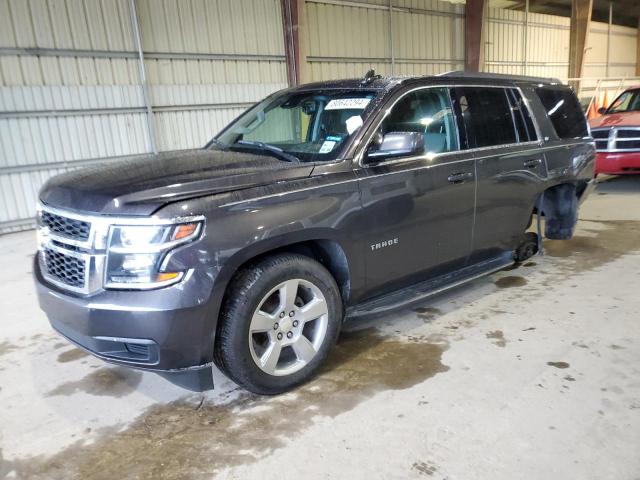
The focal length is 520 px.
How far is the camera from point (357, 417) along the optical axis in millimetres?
2551

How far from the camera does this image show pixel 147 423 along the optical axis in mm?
2604

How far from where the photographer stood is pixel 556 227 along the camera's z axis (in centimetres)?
481

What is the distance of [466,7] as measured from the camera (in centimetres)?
1392

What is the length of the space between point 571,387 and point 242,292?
180cm

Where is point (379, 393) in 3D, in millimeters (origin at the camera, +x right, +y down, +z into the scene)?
(319, 822, 2760)

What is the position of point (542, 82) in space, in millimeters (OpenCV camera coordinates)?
(1891, -1339, 4379)

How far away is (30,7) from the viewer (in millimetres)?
7402

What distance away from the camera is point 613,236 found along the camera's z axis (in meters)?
5.64

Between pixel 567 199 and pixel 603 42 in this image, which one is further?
pixel 603 42

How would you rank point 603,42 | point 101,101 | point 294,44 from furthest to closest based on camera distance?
point 603,42
point 294,44
point 101,101

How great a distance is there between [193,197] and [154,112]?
23.6 feet

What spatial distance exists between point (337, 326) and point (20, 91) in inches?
270

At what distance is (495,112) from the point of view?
12.6 feet

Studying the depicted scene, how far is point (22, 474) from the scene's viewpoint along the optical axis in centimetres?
226

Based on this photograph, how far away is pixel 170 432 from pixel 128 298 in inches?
28.7

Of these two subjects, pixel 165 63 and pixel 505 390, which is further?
pixel 165 63

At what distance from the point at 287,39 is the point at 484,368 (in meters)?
8.97

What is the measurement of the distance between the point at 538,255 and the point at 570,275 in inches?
23.6

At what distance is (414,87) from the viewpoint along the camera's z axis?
330cm

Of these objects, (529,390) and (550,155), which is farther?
(550,155)

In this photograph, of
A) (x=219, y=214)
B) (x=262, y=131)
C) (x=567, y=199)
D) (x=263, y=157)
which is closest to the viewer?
(x=219, y=214)

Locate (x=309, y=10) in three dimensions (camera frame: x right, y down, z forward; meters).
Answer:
(-0.22, -4.79, 10.75)
